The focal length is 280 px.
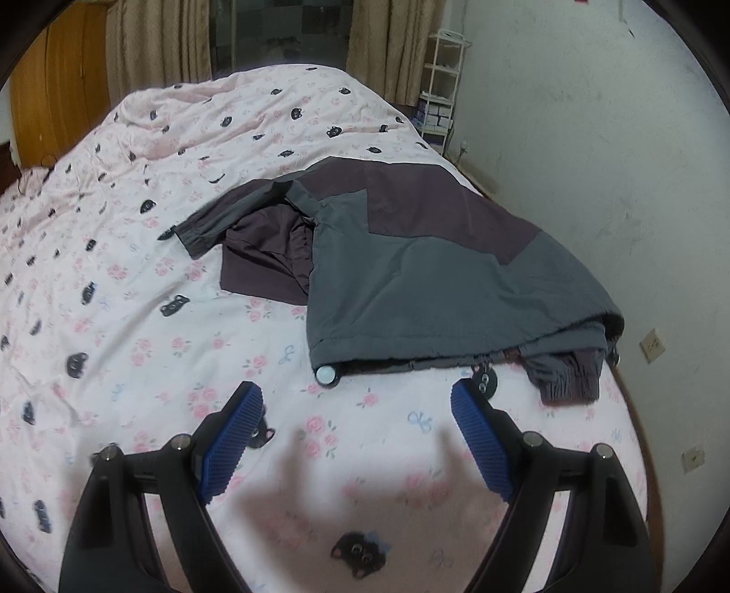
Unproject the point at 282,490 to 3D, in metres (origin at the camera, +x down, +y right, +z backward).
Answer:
(0.115, -0.046, -0.142)

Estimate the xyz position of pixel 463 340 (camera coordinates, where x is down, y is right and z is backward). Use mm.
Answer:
(27, 84, -210)

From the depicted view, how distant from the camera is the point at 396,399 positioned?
7.45 inches

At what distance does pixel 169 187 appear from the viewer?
0.39 meters

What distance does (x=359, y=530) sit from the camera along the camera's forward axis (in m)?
0.13

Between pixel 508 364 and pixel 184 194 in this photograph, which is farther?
pixel 184 194

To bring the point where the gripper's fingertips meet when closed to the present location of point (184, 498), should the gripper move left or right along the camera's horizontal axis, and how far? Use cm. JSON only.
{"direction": "left", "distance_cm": 4.4}

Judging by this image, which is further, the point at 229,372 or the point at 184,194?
the point at 184,194

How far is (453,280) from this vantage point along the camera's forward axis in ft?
0.81

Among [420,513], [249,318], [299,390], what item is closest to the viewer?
[420,513]

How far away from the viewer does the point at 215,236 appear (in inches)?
11.00

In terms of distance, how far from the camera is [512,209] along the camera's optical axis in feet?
3.98

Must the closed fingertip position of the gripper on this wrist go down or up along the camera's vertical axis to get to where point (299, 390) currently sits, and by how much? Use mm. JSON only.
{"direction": "down", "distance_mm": 25}

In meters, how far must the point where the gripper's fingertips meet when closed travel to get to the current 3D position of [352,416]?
0.07

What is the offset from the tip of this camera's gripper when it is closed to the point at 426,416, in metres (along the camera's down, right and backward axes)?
(0.040, 0.047, -0.051)

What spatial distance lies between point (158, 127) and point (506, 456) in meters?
0.87

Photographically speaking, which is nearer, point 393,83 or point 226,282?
point 226,282

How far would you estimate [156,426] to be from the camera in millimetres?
158

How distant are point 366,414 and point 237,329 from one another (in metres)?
0.13

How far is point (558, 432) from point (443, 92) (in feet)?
6.56

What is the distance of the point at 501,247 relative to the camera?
27.7 cm

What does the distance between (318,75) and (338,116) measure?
0.579 ft

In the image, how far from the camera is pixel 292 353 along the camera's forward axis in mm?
217

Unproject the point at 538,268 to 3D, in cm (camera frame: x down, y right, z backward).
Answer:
(-4.0, 19.3, -25.3)

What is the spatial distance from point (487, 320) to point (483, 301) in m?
0.02

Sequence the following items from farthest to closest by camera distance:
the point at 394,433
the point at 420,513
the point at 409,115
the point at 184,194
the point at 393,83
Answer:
1. the point at 409,115
2. the point at 393,83
3. the point at 184,194
4. the point at 394,433
5. the point at 420,513

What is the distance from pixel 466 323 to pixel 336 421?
0.424ft
